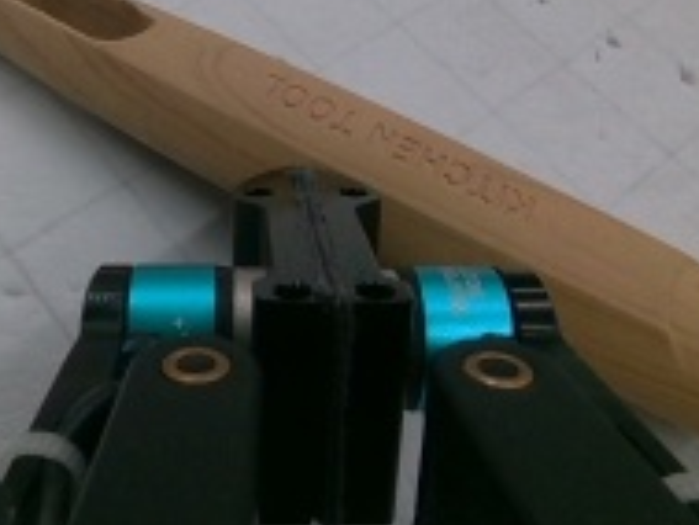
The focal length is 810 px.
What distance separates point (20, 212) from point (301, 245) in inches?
1.95

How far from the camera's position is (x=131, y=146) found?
4.67 inches

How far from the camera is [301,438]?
78 mm

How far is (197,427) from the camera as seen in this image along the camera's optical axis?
0.204 ft

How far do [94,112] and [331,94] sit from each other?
4.0cm

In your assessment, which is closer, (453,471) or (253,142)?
(453,471)

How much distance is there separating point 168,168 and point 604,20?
9.0 centimetres

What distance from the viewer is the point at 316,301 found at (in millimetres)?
74

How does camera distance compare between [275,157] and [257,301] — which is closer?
[257,301]

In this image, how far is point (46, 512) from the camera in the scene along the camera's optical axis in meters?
0.059

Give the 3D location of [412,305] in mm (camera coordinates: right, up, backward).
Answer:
(5, -4, -76)

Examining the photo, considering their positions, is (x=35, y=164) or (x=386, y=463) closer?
(x=386, y=463)

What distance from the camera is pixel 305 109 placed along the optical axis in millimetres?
96

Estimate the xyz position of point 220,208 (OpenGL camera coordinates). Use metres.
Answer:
(-0.020, 0.008, -0.118)

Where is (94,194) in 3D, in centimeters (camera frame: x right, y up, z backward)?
(-3.7, 1.0, -11.3)

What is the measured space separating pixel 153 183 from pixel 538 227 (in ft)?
0.181

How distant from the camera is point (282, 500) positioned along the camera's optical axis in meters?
0.080

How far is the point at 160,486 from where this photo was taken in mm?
56

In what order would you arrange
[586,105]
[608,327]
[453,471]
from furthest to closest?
[586,105] → [608,327] → [453,471]

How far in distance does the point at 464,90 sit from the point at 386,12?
2.1cm

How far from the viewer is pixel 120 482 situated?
5.6 centimetres

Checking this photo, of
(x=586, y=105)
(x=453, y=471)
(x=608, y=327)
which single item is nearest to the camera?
(x=453, y=471)
